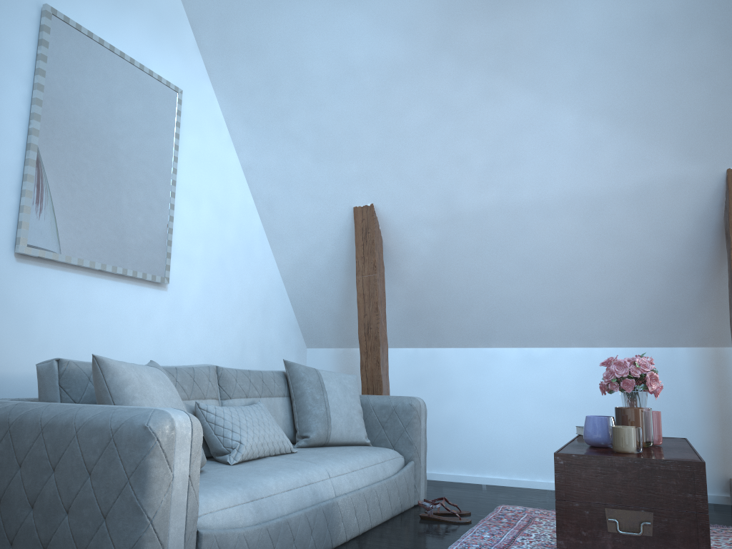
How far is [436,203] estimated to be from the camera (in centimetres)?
410

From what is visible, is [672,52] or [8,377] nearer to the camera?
[8,377]

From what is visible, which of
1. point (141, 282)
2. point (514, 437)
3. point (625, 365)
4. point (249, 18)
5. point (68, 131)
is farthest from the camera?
point (514, 437)

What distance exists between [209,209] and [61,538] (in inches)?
102

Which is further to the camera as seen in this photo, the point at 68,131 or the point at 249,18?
the point at 249,18

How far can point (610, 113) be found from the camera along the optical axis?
3.47m

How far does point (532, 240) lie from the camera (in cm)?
402

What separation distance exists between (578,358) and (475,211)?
1.27 meters

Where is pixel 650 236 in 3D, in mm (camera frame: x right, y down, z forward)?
(1686, -227, 3762)

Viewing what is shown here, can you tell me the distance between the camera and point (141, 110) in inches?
138

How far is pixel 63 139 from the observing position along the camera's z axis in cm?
301

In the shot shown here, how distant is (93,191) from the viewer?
317cm

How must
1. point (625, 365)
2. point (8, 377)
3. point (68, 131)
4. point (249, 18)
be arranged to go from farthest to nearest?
point (249, 18) > point (68, 131) > point (8, 377) > point (625, 365)

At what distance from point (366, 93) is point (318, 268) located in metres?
1.39

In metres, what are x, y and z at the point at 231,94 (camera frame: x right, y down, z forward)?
(-0.88, -1.18, 4.15)

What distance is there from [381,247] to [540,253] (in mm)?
1054

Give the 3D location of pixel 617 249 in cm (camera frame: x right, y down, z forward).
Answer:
(153, -16, 387)

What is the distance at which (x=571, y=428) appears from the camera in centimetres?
427

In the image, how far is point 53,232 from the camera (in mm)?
2940

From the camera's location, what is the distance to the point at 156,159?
11.8ft

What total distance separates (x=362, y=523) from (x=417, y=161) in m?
2.17

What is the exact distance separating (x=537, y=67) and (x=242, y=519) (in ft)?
8.94

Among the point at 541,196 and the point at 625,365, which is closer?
the point at 625,365
